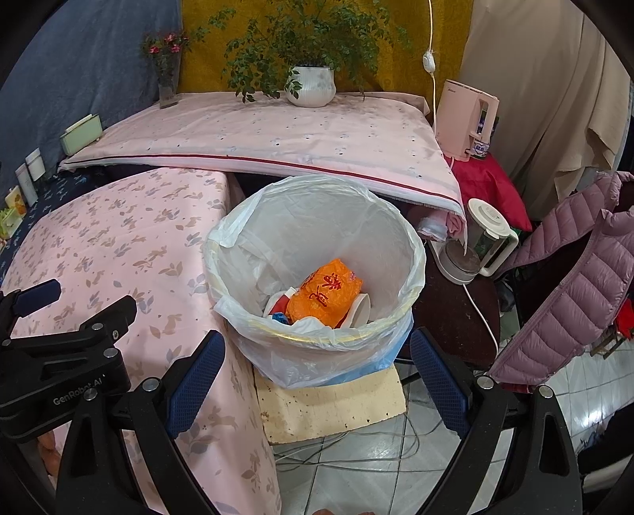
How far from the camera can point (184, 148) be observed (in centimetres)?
39.9

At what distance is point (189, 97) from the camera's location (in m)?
0.893

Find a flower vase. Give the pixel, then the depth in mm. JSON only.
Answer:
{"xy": [168, 84], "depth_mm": 742}

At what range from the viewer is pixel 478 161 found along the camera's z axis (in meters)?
0.614

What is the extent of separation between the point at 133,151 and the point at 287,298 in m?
0.521

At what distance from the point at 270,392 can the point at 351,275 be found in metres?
0.246

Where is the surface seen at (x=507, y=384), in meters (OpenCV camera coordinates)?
(0.559, 0.350, 0.504)

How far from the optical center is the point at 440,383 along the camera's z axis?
77 millimetres

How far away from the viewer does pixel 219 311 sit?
0.666 feet

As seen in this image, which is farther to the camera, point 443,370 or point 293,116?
point 293,116

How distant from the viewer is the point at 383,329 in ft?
0.658

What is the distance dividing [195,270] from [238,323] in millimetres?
97

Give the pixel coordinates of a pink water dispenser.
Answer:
(467, 119)

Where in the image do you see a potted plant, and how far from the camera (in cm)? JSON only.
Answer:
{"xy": [310, 84], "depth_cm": 56.9}

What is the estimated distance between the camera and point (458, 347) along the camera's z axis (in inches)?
19.29

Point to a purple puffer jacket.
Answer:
(571, 285)

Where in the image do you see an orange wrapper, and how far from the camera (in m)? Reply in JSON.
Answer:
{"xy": [325, 292], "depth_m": 0.398}

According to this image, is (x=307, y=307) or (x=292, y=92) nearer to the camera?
(x=307, y=307)

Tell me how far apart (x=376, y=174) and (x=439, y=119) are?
0.447m

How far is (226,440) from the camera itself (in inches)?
5.73

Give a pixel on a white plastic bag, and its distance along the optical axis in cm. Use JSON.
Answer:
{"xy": [317, 222], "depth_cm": 38.6}

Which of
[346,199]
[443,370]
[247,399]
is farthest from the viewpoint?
[346,199]

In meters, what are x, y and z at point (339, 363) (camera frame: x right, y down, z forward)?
(0.020, 0.095, 0.227)
